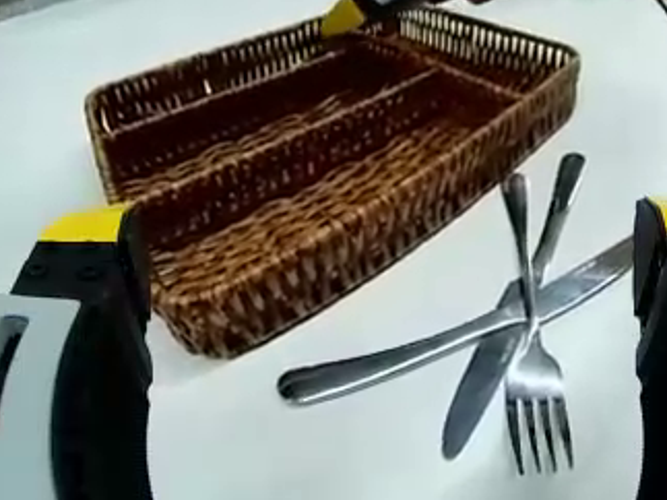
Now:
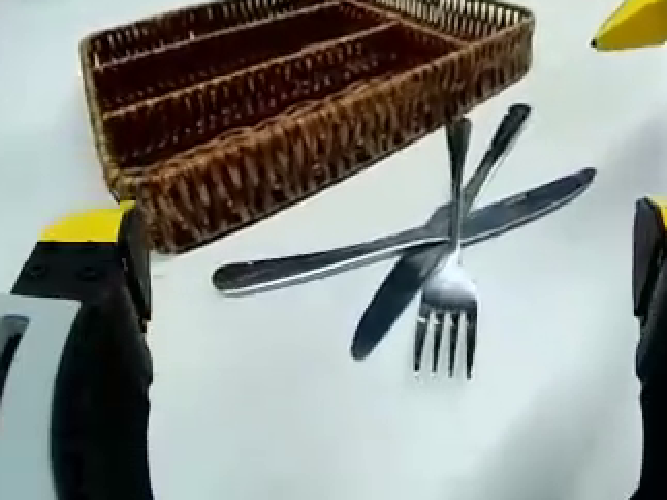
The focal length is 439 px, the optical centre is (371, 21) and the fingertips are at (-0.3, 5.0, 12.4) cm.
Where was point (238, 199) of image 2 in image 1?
[294, 296]
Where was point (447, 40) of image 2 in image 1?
[495, 90]
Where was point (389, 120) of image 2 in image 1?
[447, 188]
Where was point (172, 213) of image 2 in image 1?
[224, 324]
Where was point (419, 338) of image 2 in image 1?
[511, 429]
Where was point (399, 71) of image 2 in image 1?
[449, 128]
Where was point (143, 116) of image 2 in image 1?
[169, 200]
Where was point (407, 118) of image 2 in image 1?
[464, 182]
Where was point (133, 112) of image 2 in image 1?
[158, 198]
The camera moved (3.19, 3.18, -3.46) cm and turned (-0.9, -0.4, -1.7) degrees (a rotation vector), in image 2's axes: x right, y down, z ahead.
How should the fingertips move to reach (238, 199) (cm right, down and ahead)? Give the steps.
In image 1: (294, 296)
Lens distortion: too large to triangulate
Depth by eye ≈ 21.0 cm
Right of the camera ≈ -7.0 cm
Down from the camera ≈ 9.3 cm
Offset = (right, down, depth) - fingertips = (-7.0, 9.3, 21.0) - (-0.3, 5.0, 12.4) = (-6.7, 4.3, 8.6) cm
Is that point where the fingertips would close? no
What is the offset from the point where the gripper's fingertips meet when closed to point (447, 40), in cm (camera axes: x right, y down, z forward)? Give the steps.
In image 1: (495, 90)
Lens distortion: too large to triangulate
Depth by eye ≈ 33.4 cm
Right of the camera = (x - centre x) × depth / focal length = (447 - 371) × 33.4 / 439 = 5.8 cm
Down from the camera = (y - centre y) × depth / focal length = (40 - 21) × 33.4 / 439 = 1.4 cm
Offset = (right, down, depth) - fingertips = (5.8, 1.4, 33.4) - (-0.3, 5.0, 12.4) = (6.1, -3.6, 21.0) cm
Is that point where the fingertips would close? no
